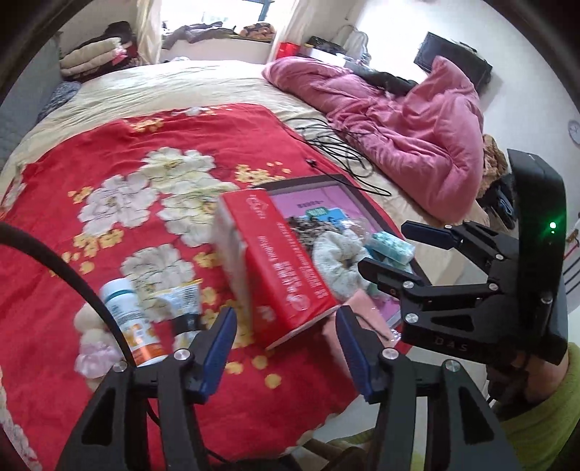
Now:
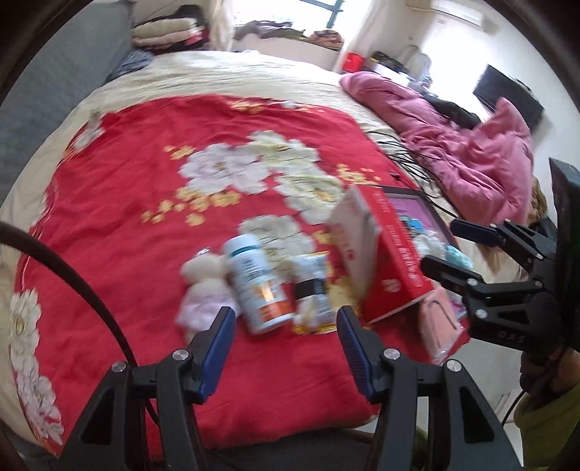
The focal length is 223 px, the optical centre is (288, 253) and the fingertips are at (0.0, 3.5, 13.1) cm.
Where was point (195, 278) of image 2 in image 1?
[80, 330]
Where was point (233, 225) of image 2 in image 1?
[117, 266]
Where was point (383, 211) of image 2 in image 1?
[259, 218]
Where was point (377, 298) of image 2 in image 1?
[260, 326]
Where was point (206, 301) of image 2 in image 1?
[90, 352]
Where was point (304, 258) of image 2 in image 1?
[174, 293]
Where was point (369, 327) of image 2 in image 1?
[269, 354]
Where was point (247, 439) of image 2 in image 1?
out of view
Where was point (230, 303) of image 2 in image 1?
[110, 350]
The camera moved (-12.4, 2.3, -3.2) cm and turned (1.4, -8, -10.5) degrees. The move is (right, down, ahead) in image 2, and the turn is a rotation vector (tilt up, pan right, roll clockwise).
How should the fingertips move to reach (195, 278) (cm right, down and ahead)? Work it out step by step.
In image 1: (80, 330)
Lens distortion: too large to triangulate
Estimated depth: about 21.6 cm
Right of the camera: about -9.6 cm
Down from the camera: about 2.6 cm
From the fingertips = (right, down, depth) - fingertips = (-9.6, 2.6, 21.6) - (0.0, 3.5, 13.1) = (-9.6, -0.9, 8.5) cm
Is that point where the fingertips would close? no
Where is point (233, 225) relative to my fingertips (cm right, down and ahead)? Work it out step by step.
In image 1: (117, 266)
Lens distortion: too large to triangulate
Estimated depth: about 30.4 cm
Right of the camera: about -7.7 cm
Down from the camera: about -4.0 cm
From the fingertips = (right, down, depth) - fingertips = (-7.7, -4.0, 30.4) - (0.0, 3.5, 13.1) = (-7.7, -7.5, 17.3) cm
Is that point where the fingertips would close? no
